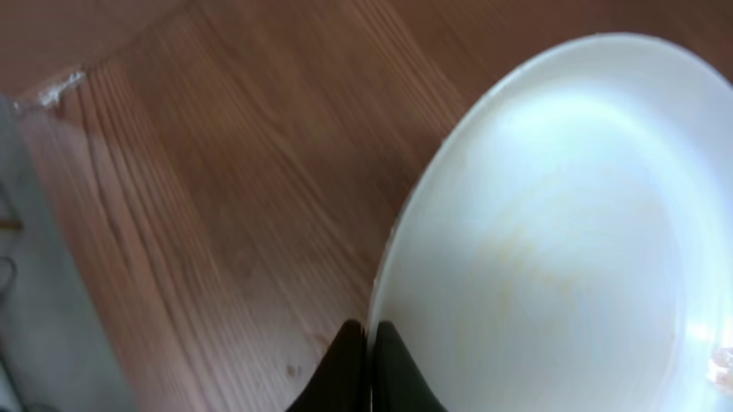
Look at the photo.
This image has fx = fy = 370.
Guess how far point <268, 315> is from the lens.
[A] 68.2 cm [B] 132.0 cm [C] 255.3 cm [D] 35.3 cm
[D] 35.3 cm
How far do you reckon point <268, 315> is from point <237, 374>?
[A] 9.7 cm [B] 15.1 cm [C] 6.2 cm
[C] 6.2 cm
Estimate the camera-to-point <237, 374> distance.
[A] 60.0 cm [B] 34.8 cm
[B] 34.8 cm
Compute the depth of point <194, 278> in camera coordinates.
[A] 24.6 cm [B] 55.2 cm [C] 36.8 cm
[C] 36.8 cm
